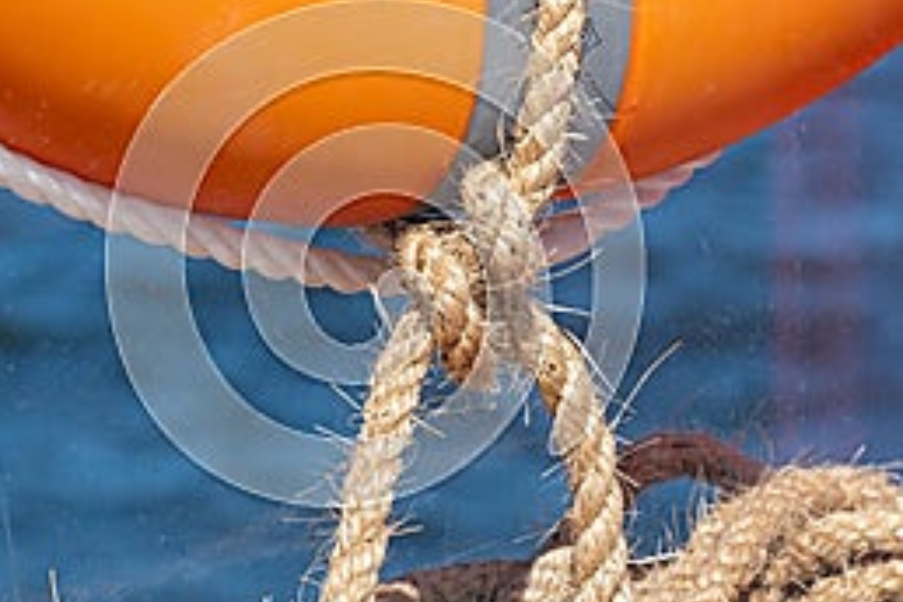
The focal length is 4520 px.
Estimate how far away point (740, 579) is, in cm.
131.9
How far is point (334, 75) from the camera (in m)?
1.219
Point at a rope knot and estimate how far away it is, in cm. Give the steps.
Position in the image: (474, 274)
Endpoints: (463, 383), (484, 162)
Size in pixels = √((484 − 463)² + (383 − 162)²) = 222 px
Real size ≈ 6.1 cm
Distance = focal length × real size ÷ size in pixels = 4520 × 6.1 ÷ 222 = 124.2 cm
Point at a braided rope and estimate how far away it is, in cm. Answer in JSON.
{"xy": [509, 243], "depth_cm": 123.4}
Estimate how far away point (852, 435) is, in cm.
158.4
